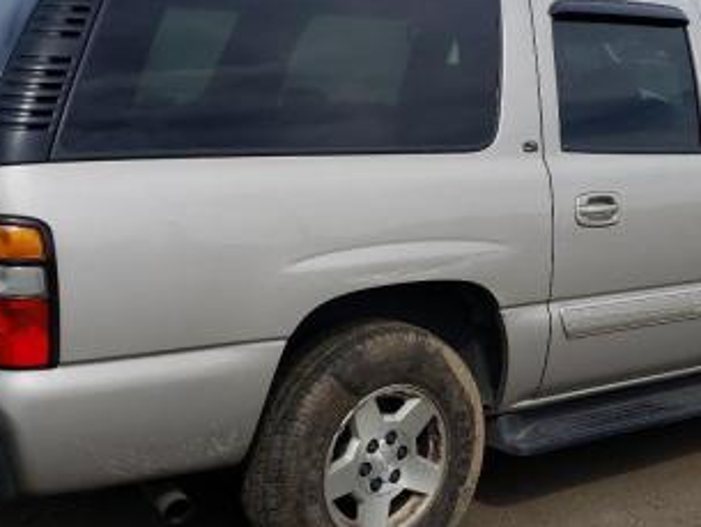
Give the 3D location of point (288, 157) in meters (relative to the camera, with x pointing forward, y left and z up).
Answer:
(3.35, 0.17, 0.30)

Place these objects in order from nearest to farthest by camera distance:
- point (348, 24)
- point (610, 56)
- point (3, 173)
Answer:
point (3, 173)
point (348, 24)
point (610, 56)

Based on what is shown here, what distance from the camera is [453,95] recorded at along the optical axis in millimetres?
3770

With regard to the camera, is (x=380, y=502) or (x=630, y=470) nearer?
(x=380, y=502)

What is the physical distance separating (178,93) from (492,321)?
1.32 m

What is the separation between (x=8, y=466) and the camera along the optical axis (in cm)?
300

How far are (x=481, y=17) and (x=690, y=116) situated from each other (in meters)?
1.05

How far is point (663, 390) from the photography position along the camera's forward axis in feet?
14.8

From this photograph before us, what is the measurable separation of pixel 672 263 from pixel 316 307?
1558mm

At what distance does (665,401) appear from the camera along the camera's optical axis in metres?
4.44

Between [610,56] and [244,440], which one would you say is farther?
[610,56]

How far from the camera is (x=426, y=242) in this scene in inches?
141

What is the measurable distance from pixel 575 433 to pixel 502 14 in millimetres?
1452

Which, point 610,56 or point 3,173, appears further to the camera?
point 610,56

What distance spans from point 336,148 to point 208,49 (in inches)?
18.5

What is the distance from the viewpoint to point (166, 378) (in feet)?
10.3

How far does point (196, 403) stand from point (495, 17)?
1655mm

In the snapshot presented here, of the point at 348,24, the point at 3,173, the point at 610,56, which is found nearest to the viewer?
the point at 3,173

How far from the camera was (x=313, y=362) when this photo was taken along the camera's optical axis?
3.45 metres

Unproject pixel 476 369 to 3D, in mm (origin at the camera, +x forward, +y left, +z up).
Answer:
(3979, -425, -355)

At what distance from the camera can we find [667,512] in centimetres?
443

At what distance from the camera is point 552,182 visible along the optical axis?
3.90 meters

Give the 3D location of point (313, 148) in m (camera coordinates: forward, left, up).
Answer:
(3.41, 0.11, 0.33)
